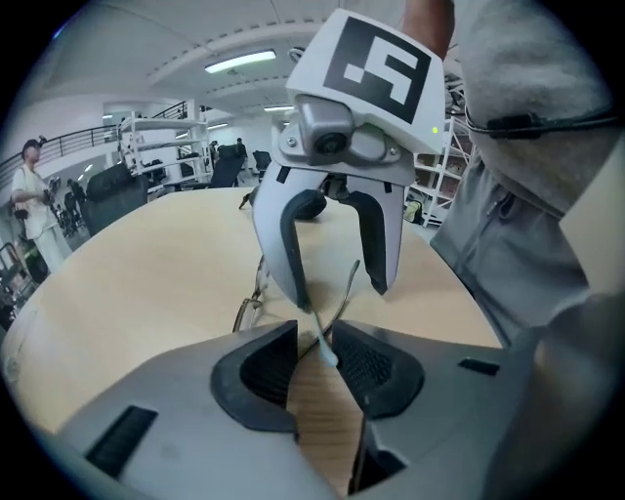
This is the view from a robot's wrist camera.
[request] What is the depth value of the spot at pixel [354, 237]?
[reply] About 0.253 meters from the camera.
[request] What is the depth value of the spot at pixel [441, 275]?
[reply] About 0.182 meters from the camera.
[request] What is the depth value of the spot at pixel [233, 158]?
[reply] About 1.191 meters from the camera.
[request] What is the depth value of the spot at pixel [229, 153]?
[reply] About 1.181 meters from the camera.
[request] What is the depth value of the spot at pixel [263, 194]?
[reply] About 0.100 meters from the camera.
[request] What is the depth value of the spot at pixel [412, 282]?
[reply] About 0.172 meters from the camera.
